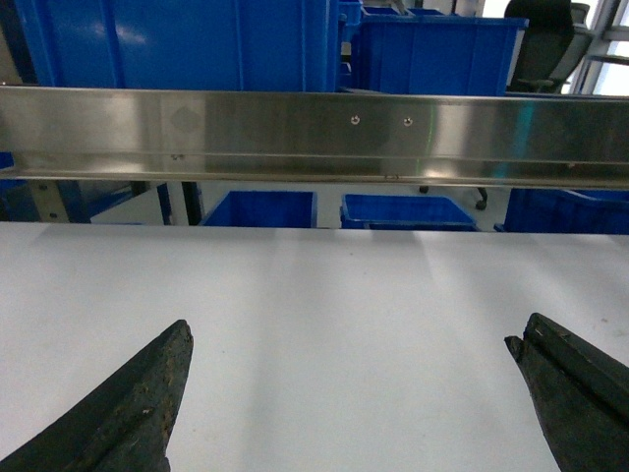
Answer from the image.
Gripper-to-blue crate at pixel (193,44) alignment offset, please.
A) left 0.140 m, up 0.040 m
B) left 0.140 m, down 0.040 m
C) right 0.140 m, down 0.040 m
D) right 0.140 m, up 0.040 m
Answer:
A)
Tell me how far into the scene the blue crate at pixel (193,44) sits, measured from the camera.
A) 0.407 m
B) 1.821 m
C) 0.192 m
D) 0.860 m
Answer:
A)
